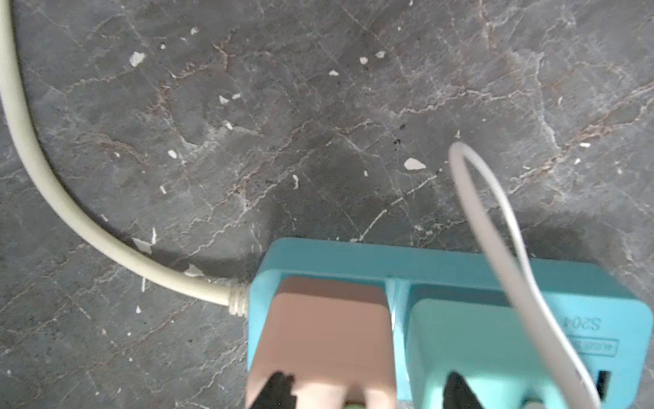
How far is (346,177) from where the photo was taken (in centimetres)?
16.9

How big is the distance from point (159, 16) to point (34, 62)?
5.5 centimetres

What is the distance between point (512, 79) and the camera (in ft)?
0.50

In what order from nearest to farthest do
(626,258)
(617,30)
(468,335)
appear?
(468,335)
(617,30)
(626,258)

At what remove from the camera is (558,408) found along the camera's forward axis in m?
0.11

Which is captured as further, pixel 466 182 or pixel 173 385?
pixel 173 385

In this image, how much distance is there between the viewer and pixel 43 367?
20.7cm

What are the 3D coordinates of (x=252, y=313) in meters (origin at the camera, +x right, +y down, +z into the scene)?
(-0.027, 0.038, 0.155)

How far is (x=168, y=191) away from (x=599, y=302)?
183mm

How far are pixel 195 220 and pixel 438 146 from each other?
4.38 inches

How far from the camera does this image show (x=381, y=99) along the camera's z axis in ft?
0.52

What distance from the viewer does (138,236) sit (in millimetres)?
185

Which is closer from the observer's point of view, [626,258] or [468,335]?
[468,335]

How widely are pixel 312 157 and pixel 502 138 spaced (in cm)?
8.4

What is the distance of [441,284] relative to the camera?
14.4cm

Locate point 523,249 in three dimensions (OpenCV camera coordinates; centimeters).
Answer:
(8.7, 1.8, 16.3)

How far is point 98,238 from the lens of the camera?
18.0cm

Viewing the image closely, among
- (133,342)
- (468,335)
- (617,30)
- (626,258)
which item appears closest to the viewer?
(468,335)

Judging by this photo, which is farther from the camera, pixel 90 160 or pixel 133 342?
pixel 133 342

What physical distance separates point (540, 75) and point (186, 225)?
0.545 feet

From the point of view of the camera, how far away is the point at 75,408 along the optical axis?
0.21 m

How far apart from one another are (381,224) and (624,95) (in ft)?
0.39

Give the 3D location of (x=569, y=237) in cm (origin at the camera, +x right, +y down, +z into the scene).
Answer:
(11.2, 1.4, 16.7)
